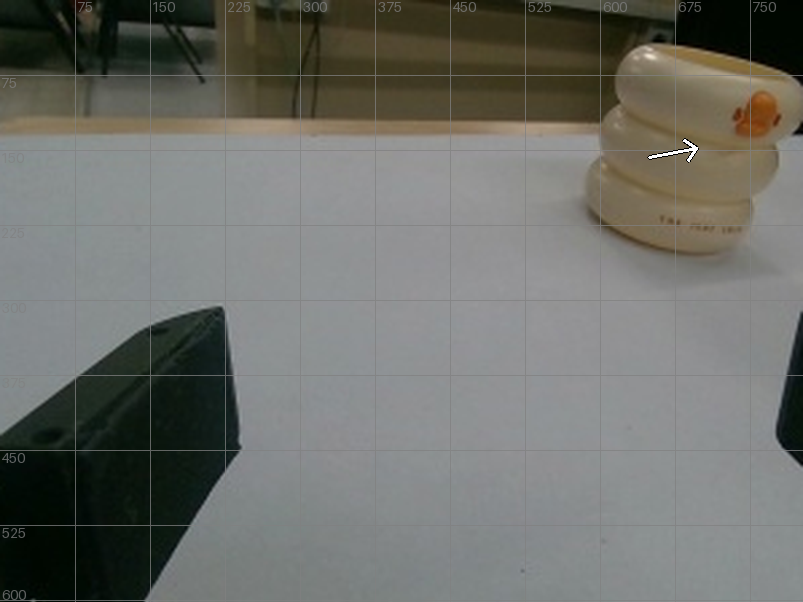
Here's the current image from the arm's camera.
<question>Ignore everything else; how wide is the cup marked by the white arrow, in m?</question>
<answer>0.098</answer>
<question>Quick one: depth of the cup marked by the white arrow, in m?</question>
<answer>0.308</answer>
